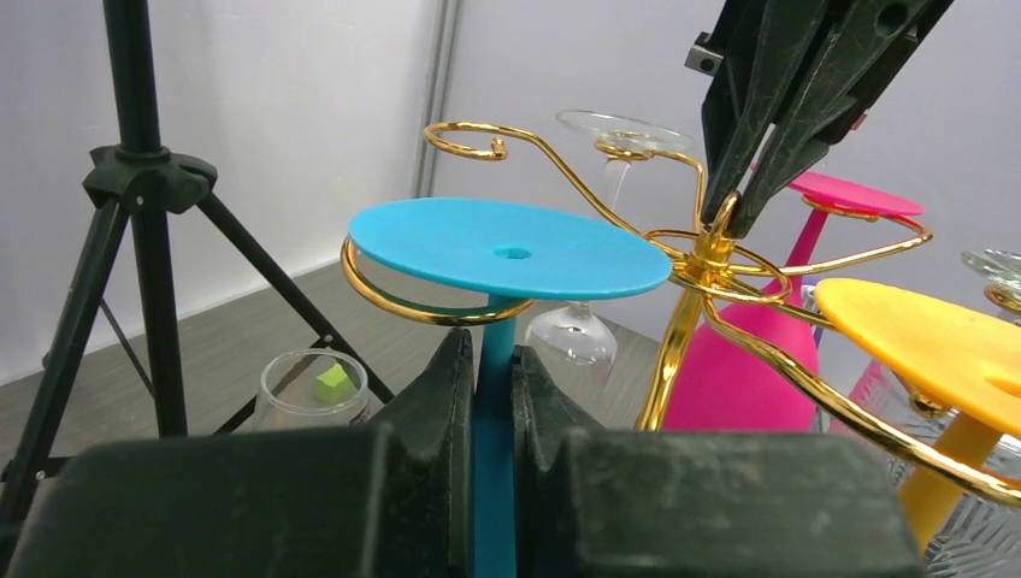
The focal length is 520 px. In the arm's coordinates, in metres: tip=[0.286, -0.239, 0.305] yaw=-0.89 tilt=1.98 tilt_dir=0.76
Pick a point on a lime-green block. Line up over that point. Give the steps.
Lime-green block: at (335, 385)
Going straight down, the gripper lands at: (498, 354)
Offset right in the picture ~ -0.066 m
Offset up in the picture ~ 0.077 m (as if seen from straight overhead; perspective puts the point's pixel below the landing spot)
Picture right, in the arm's axes = (cos(yaw), sin(yaw)) = (cos(-0.89), sin(-0.89)) = (0.629, -0.777)
Picture up, in the arm's axes = (-sin(yaw), cos(yaw)) = (0.777, 0.629)
Move = offset right * picture right + offset up * picture up = -0.066 * (0.629, -0.777) + 0.077 * (0.777, 0.629) = (0.018, 0.100) m
Goal = tip + move = (0.286, -0.239) + (0.018, 0.100) = (0.304, -0.139) m
Length of the move = sqrt(0.018**2 + 0.100**2) = 0.102 m
Lined up to begin with (within 0.02 m)? 0.102 >= 0.02, so no
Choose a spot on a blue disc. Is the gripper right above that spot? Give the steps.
Blue disc: at (512, 249)
Going straight down, the gripper lands at: (498, 354)
Offset right in the picture ~ -0.003 m
Offset up in the picture ~ -0.012 m (as if seen from straight overhead; perspective puts the point's pixel above the landing spot)
Picture right, in the arm's axes = (cos(yaw), sin(yaw)) = (cos(-0.89), sin(-0.89)) = (0.629, -0.777)
Picture up, in the arm's axes = (-sin(yaw), cos(yaw)) = (0.777, 0.629)
Move = offset right * picture right + offset up * picture up = -0.003 * (0.629, -0.777) + (-0.012) * (0.777, 0.629) = (-0.011, -0.005) m
Goal = tip + move = (0.286, -0.239) + (-0.011, -0.005) = (0.275, -0.244) m
Length of the move = sqrt((-0.011)**2 + (-0.005)**2) = 0.012 m
Lined up (within 0.02 m)? 0.012 < 0.02, so yes
